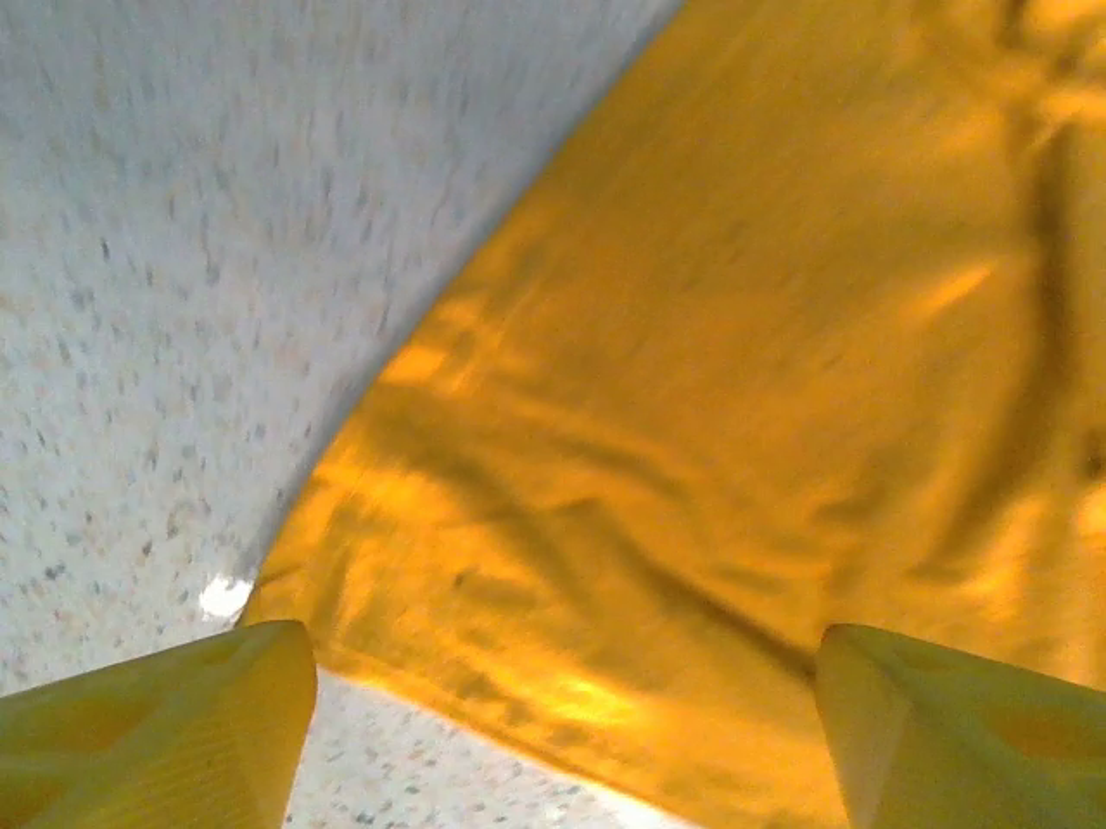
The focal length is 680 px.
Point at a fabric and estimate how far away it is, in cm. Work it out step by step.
Location: (743, 398)
Opposite edges: (351, 414), (1079, 414)
Apparent span = 1079 - 351 = 728 px
Actual span ≈ 23.3 cm
Distance from the camera = focal length · actual span / apparent span = 680 · 23.3 / 728 = 21.8 cm
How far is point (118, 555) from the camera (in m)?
0.194
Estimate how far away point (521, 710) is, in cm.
21.4
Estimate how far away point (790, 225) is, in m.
0.203
